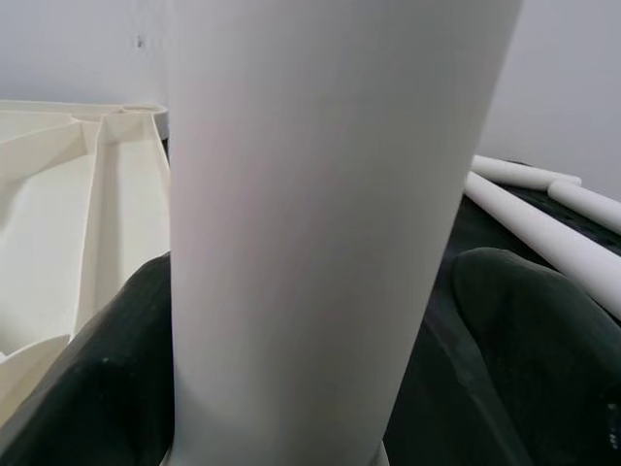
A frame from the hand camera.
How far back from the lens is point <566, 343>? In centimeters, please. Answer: ~6.4 cm
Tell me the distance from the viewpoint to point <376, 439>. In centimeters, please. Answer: ~6.8 cm
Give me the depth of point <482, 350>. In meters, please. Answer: ~0.081 m
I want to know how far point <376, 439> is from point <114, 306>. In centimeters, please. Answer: ~4.9 cm
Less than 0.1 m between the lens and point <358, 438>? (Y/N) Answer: Y
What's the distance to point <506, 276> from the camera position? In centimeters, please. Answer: ~7.4 cm
